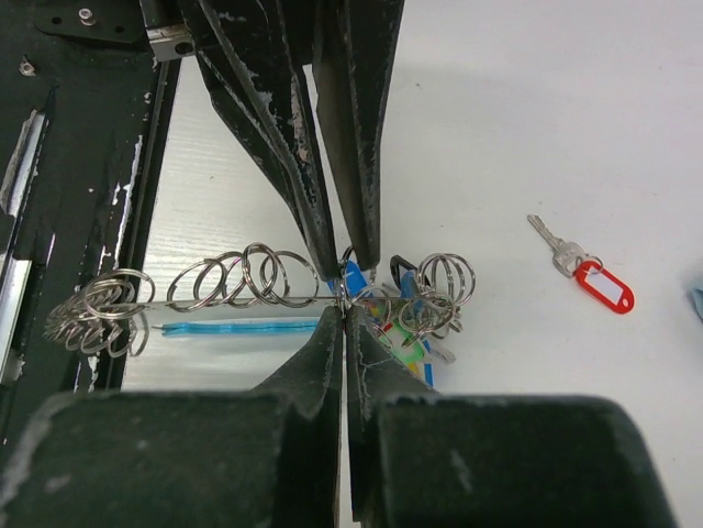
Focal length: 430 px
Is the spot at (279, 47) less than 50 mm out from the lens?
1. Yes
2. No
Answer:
2
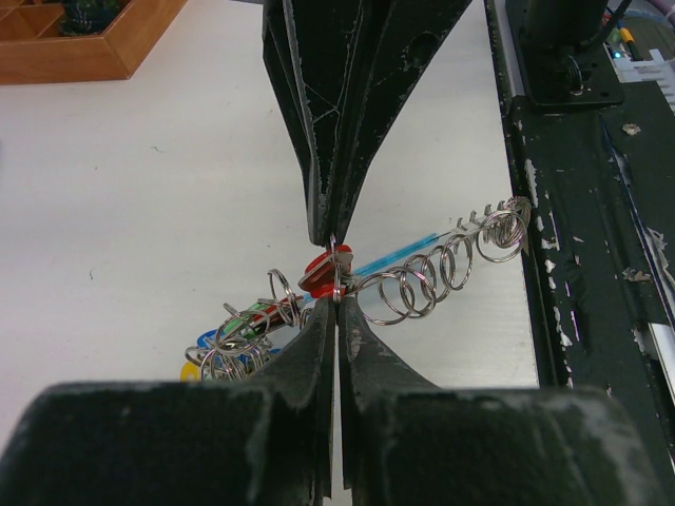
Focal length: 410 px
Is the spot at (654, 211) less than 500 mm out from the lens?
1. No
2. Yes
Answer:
2
